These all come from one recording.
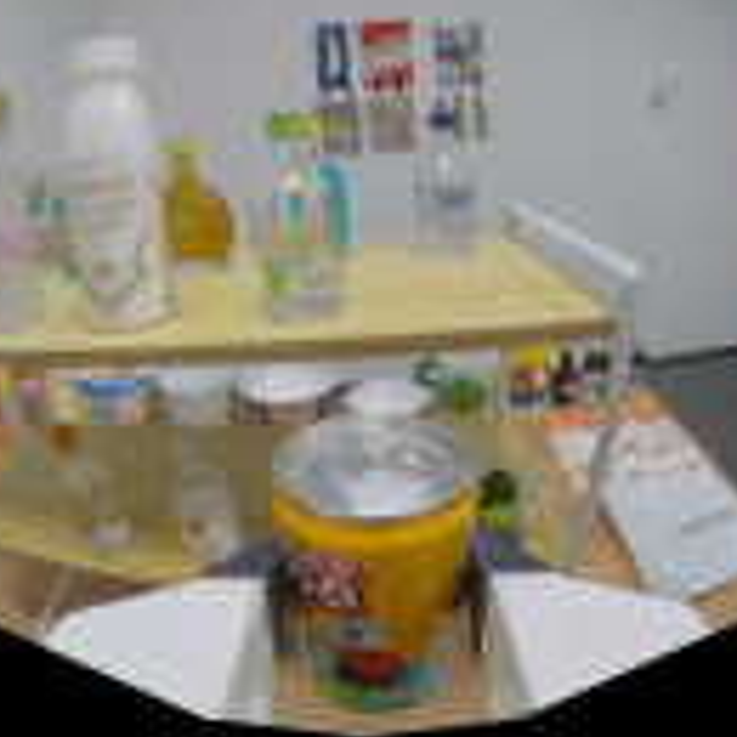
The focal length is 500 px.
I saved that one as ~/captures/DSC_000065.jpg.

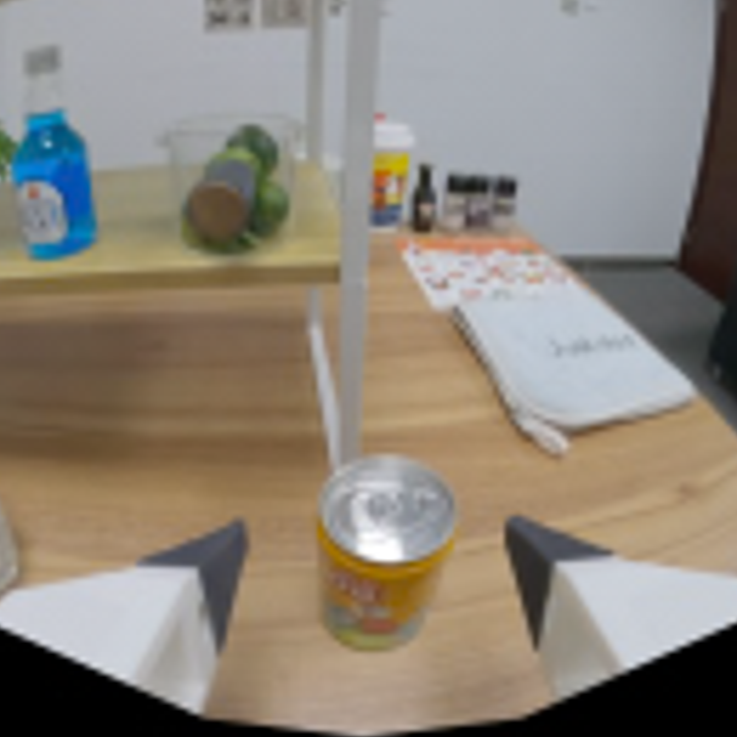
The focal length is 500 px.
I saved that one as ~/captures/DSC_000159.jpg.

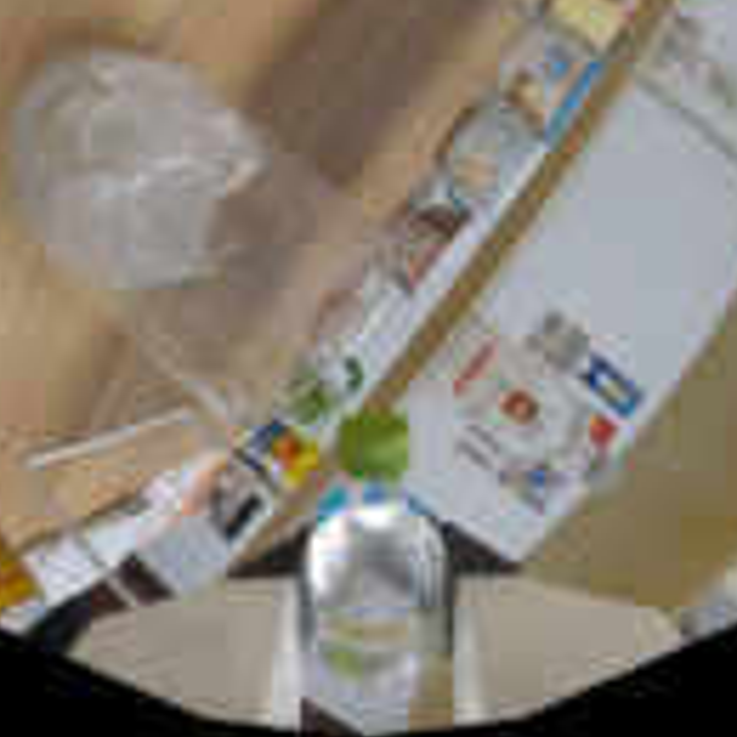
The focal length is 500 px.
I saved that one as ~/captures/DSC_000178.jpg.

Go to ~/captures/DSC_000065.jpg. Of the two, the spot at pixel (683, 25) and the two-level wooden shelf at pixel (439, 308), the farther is the spot at pixel (683, 25).
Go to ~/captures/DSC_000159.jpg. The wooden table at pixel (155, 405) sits 1.2 feet from the camera.
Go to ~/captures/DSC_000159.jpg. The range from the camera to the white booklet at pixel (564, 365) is 1.3 feet.
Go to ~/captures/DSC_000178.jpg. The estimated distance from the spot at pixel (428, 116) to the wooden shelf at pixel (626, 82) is 1.1 feet.
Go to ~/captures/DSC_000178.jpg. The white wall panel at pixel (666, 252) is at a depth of 5.6 feet.
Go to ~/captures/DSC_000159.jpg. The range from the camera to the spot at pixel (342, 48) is 5.3 feet.
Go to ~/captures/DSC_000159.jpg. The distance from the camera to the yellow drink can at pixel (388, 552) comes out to 0.5 feet.
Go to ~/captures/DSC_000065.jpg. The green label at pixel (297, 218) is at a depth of 0.7 feet.
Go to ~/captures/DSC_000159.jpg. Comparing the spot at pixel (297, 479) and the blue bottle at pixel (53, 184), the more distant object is the spot at pixel (297, 479).
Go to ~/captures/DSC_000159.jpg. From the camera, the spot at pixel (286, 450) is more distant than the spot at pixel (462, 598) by 0.3 feet.
